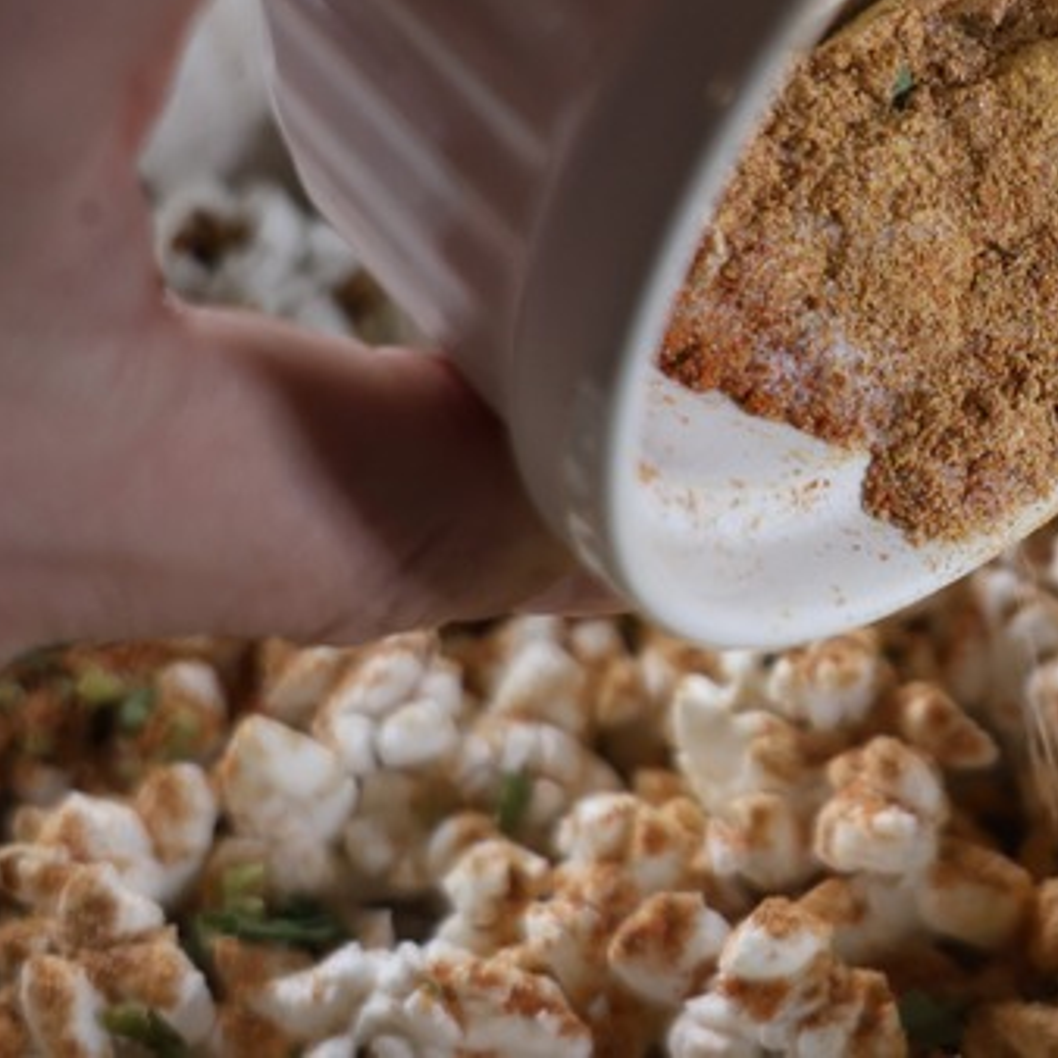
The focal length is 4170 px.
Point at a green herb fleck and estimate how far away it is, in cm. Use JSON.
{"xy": [280, 924], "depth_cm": 39.5}
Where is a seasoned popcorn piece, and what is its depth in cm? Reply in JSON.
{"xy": [120, 837], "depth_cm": 39.5}
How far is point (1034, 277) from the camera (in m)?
0.360
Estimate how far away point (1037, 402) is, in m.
0.360
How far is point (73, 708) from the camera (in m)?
0.414
